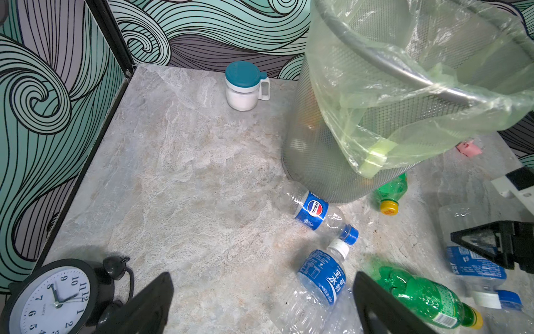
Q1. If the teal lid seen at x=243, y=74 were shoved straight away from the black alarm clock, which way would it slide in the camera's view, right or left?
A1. Right.

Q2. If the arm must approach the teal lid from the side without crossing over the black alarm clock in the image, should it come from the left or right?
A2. Right.

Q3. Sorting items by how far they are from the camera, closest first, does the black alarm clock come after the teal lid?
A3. No.

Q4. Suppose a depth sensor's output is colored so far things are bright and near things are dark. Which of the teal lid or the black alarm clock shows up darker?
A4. The black alarm clock.

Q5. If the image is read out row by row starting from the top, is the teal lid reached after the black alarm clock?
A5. No.

